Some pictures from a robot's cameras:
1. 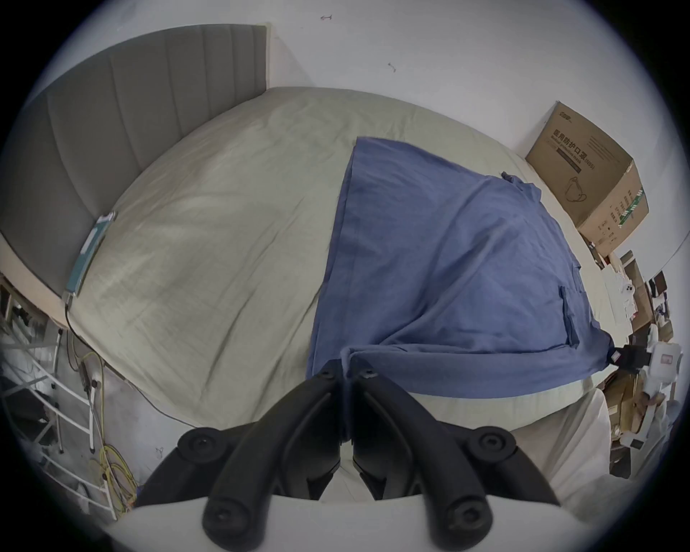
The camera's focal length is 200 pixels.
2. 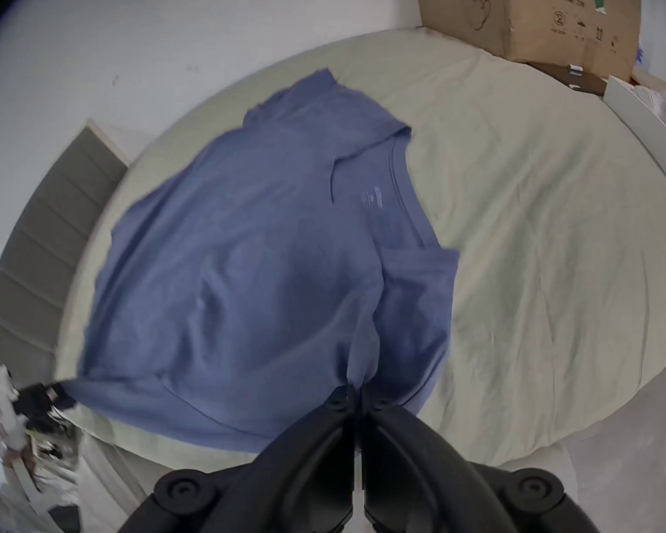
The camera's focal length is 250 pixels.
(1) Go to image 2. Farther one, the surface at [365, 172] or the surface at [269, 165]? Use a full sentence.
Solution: Between the surface at [365, 172] and the surface at [269, 165], the object deeper in the scene is the surface at [269, 165].
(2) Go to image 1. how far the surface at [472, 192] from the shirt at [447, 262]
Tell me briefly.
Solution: Straight-line distance, the surface at [472, 192] to the shirt at [447, 262]: 0.206m.
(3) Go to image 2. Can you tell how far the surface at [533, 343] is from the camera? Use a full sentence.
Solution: The camera is separated from the surface at [533, 343] by 0.125m.
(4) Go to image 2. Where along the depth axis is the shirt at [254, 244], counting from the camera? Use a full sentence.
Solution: Seen from the camera, the shirt at [254, 244] lies at a depth of 0.248m.
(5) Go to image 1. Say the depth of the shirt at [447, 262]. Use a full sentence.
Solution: Looking through the camera, the shirt at [447, 262] is about 0.218m away.
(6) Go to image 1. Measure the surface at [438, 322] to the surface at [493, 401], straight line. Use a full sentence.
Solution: The surface at [438, 322] and the surface at [493, 401] are 0.113m apart.
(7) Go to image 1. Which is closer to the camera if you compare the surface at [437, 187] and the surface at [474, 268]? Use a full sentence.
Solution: Looking at the surface at [437, 187] and the surface at [474, 268], what sits nearer the lens is the surface at [474, 268].
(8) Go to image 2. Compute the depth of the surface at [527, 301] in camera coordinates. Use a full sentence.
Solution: From where the picture was taken, the surface at [527, 301] is about 0.139m away.
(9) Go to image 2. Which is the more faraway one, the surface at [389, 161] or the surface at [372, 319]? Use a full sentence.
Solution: Seen from the camera, of the surface at [389, 161] and the surface at [372, 319] the further one is the surface at [389, 161].
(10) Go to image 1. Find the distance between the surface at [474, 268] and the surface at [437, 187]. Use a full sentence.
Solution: The 3D distance between the surface at [474, 268] and the surface at [437, 187] comes to 0.162m.
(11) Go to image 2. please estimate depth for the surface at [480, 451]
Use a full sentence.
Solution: From the lens, the surface at [480, 451] is about 0.106m away.
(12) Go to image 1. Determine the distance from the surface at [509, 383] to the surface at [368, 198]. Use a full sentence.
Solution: The distance of the surface at [509, 383] from the surface at [368, 198] is about 0.281m.
